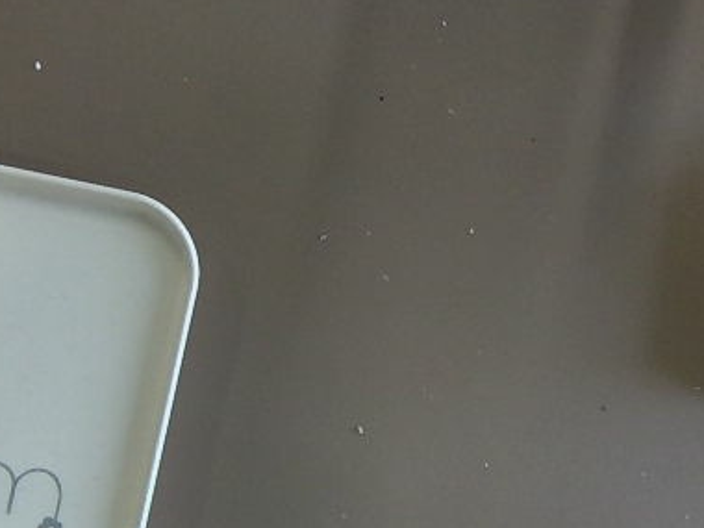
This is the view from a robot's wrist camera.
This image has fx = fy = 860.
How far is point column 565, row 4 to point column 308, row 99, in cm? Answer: Looks like 12.3 cm.
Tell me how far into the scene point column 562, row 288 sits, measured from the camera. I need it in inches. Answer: Approximately 14.8 in.
